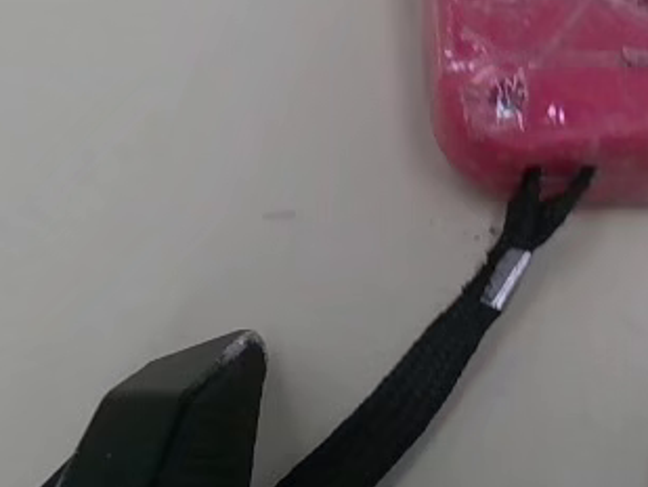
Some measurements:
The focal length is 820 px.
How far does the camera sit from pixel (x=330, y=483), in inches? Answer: 3.7 inches.
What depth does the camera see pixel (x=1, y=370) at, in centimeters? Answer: 10.4 centimeters.
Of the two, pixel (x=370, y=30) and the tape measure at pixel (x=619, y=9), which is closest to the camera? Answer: The tape measure at pixel (x=619, y=9).
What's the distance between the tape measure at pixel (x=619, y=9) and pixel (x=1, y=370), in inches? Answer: 3.6 inches.
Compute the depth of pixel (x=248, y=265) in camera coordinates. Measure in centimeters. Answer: 10.9 centimeters.
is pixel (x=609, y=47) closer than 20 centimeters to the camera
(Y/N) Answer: Y.
